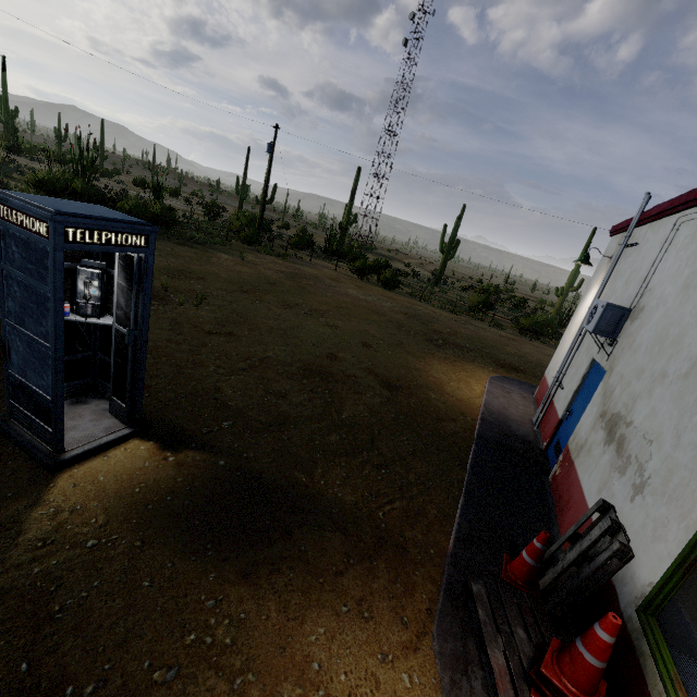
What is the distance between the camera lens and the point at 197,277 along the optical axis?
1348 cm

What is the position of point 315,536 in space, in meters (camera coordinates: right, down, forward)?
(-0.37, 2.08, 3.85)

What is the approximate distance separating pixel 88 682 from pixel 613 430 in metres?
5.89

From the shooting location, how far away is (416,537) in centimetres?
432

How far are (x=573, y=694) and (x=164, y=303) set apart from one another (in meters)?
10.5

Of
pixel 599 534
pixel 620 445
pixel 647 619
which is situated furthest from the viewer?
pixel 620 445

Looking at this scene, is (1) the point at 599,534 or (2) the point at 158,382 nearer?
(1) the point at 599,534

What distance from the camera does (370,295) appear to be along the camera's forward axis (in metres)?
20.6

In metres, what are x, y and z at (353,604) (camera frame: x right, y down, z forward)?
(0.05, 2.41, 3.28)

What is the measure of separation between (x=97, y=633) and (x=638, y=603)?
4.35 meters

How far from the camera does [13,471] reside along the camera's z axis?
12.0 feet

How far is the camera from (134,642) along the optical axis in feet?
8.63

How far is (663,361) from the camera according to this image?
412 cm

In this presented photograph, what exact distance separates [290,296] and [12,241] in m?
11.3

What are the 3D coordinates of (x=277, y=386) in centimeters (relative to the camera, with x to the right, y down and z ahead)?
(-143, 75, 696)

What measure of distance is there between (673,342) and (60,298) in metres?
6.58

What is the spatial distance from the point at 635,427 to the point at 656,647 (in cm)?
231

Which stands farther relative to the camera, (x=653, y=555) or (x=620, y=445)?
(x=620, y=445)

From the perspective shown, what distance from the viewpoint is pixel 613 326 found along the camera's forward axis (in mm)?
5711

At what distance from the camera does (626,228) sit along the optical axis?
7.80 m

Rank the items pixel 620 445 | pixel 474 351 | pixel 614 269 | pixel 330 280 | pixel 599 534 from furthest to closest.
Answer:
pixel 330 280, pixel 474 351, pixel 614 269, pixel 620 445, pixel 599 534

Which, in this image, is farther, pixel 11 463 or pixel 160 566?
pixel 11 463

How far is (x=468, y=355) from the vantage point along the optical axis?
1320cm
